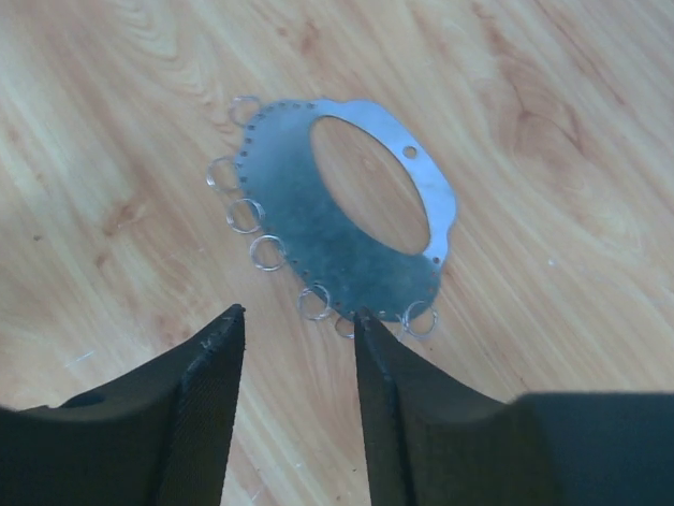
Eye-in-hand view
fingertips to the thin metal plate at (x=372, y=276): 16 cm
